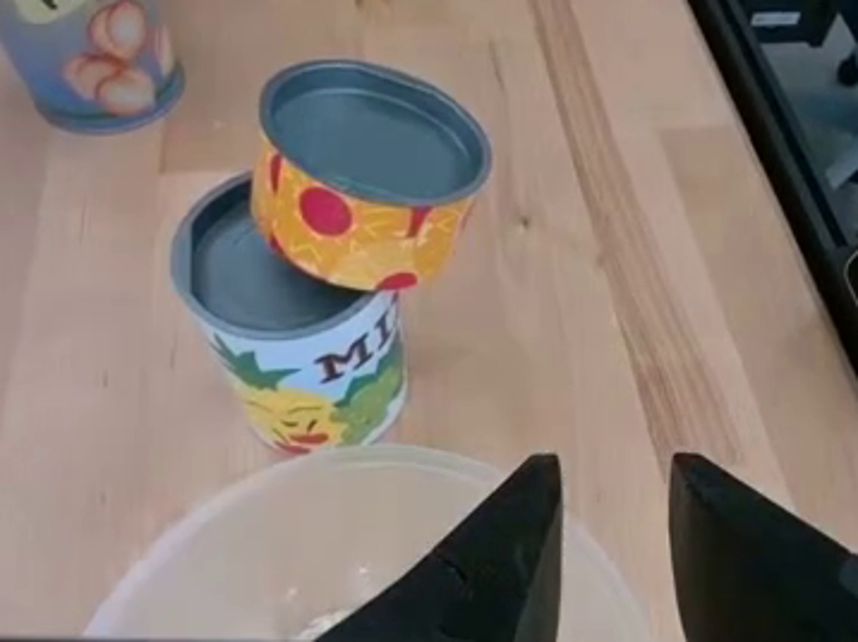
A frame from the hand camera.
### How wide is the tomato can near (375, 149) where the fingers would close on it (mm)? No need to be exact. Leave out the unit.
54

